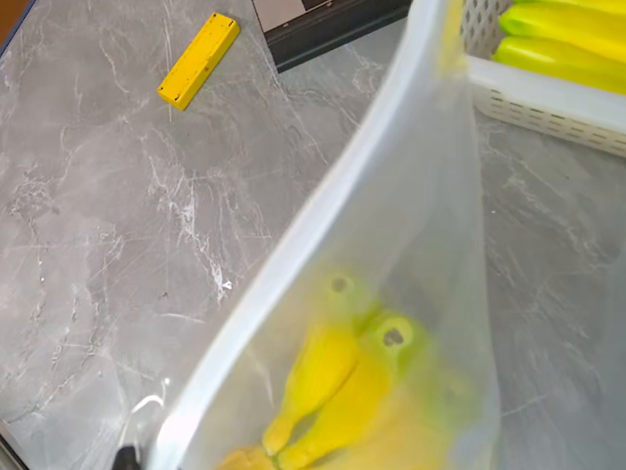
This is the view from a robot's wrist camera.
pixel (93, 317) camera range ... 40 centimetres
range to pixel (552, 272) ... 37 centimetres
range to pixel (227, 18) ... 46 centimetres
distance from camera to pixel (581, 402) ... 35 centimetres
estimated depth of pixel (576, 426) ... 35 centimetres
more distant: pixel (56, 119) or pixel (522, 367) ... Pixel (56, 119)
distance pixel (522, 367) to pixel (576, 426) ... 3 centimetres
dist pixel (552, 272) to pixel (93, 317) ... 33 centimetres
